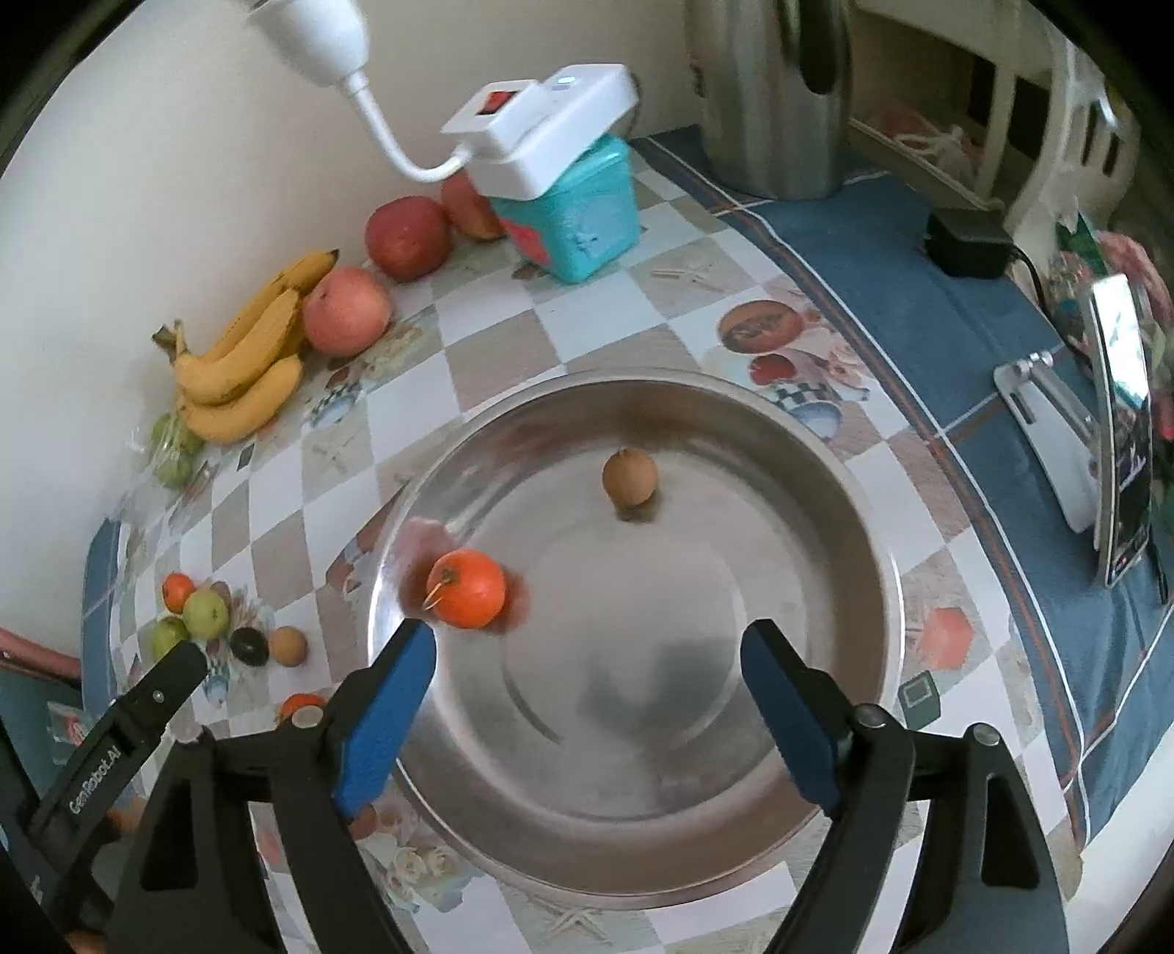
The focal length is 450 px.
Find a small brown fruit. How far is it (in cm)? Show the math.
Position in the image: (629, 472)
Opposite edges: (606, 492), (654, 462)
Apparent size = sqrt((654 - 606)**2 + (492 - 462)**2) = 57 px
Real size ~ 2.5 cm
Distance from the camera = focal length * real size / apparent size = 450 * 2.5 / 57 = 19.7 cm
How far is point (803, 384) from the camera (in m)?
0.214
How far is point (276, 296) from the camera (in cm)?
29.2
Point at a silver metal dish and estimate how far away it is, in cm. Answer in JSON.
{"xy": [588, 746], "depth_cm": 18.1}
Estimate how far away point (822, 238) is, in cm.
24.9
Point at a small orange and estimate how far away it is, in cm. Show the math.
Position in the image: (467, 584)
Opposite edges: (430, 572), (503, 605)
Apparent size = sqrt((503 - 430)**2 + (605 - 572)**2) = 80 px
Real size ~ 3.6 cm
Distance from the camera = focal length * real size / apparent size = 450 * 3.6 / 80 = 20.2 cm
